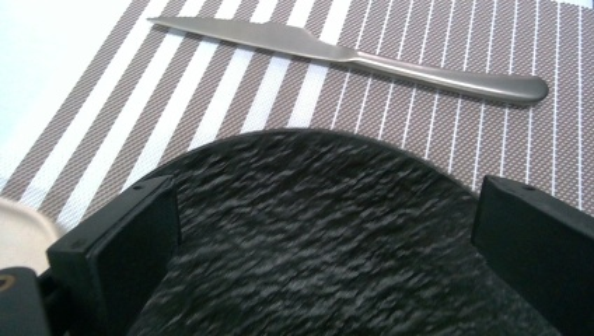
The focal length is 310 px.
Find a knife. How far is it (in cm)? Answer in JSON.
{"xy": [520, 90], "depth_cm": 16.3}
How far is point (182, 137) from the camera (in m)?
0.161
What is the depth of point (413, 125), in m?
0.163
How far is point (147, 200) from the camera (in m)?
0.076
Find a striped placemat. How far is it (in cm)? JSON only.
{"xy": [175, 90], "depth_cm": 17.1}
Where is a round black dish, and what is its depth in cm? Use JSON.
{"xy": [327, 249], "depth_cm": 12.8}
